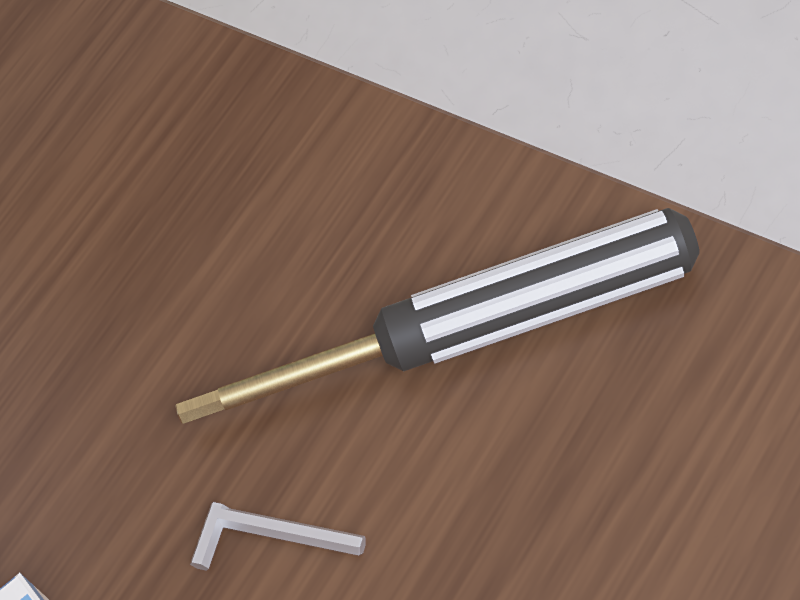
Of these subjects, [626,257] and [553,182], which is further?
[553,182]

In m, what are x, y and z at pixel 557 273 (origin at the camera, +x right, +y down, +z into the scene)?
(0.034, -0.006, 0.369)

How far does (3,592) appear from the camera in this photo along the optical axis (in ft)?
1.114

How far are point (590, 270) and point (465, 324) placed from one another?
0.029 m

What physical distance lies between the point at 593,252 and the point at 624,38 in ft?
2.696

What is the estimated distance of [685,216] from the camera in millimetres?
373

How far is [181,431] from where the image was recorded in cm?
38.5

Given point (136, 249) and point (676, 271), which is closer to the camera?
point (676, 271)

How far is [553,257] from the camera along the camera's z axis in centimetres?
37.0

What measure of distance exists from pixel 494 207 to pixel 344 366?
2.13 inches

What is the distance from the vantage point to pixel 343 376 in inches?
15.12

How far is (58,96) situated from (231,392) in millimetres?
109

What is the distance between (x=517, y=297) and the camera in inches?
14.49

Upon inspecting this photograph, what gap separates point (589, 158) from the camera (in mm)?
1125

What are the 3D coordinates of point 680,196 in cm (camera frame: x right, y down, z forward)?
(17.8, -6.6, 109.7)

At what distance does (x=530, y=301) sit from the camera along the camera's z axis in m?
0.368

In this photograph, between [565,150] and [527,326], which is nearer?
[527,326]
